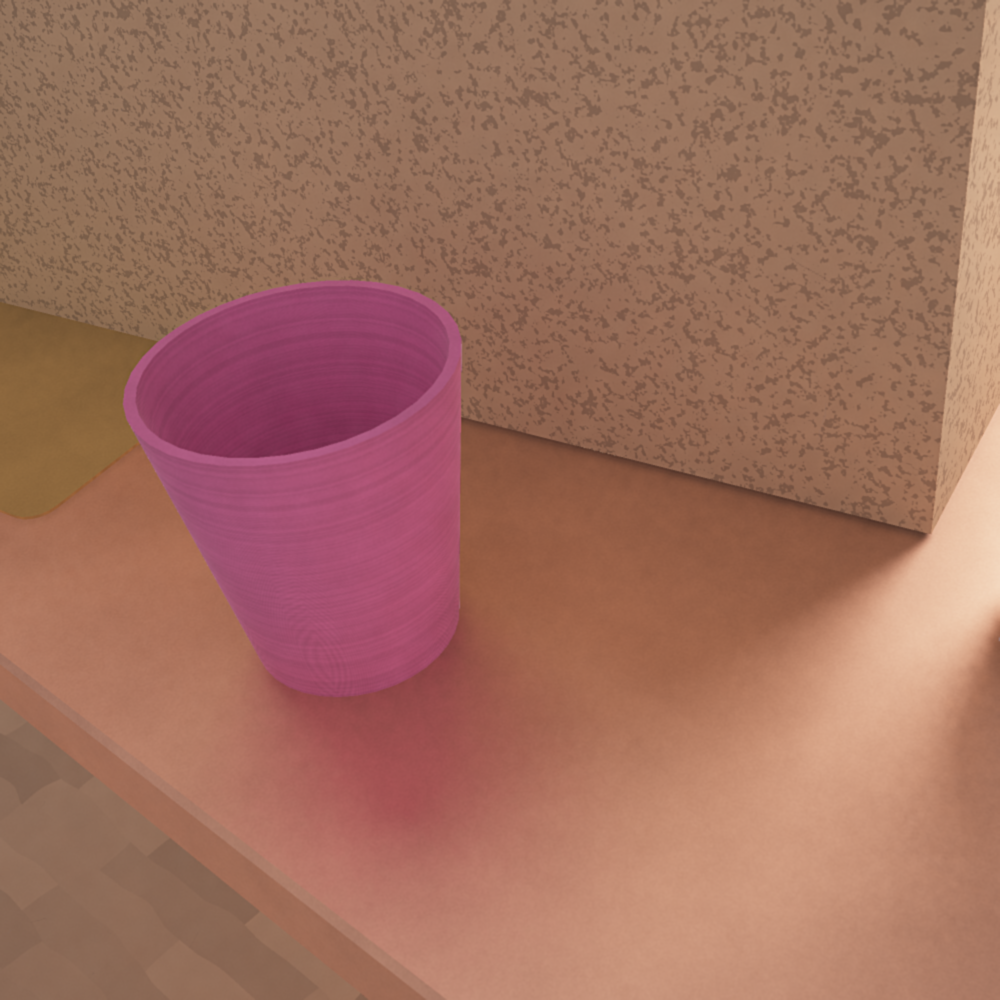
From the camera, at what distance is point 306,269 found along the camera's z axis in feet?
1.49

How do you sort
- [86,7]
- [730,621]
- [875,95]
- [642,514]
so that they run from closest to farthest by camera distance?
[875,95] < [730,621] < [642,514] < [86,7]

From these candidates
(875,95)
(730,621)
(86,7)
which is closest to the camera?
(875,95)

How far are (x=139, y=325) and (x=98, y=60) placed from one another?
11.1 cm

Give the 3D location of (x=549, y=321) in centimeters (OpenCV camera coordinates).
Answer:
(1.5, -5.5, 41.0)

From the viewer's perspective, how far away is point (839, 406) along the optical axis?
1.218 ft

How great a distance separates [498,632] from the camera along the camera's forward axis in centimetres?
37.1

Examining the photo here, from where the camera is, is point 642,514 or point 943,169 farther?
point 642,514

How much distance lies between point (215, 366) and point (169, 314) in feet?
0.54

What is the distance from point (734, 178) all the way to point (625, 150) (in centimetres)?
3.2

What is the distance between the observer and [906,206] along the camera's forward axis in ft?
1.07

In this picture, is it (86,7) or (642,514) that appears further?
(86,7)

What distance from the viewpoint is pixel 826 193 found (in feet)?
1.10

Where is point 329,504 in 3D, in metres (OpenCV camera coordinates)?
(-0.039, 0.001, 0.306)

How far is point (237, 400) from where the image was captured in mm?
366

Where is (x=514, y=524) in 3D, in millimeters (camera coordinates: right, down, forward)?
(4, 8, 408)

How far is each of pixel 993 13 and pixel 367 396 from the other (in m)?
0.18

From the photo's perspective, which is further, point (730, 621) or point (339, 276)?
point (339, 276)

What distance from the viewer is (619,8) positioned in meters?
0.34

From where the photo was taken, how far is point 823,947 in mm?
283

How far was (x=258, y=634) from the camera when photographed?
0.35 m

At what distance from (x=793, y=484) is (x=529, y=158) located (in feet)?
0.41

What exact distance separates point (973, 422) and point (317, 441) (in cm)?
19.4
